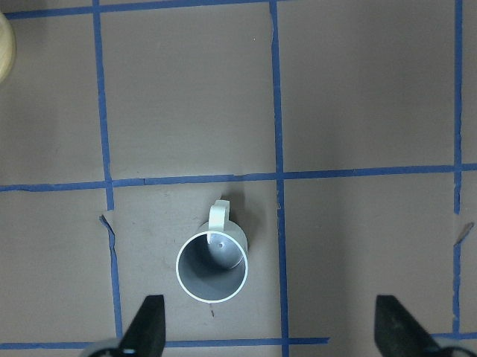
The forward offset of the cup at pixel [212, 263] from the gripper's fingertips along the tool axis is 0.316 metres.
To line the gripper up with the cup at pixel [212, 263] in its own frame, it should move 0.054 metres left and 0.097 metres down.
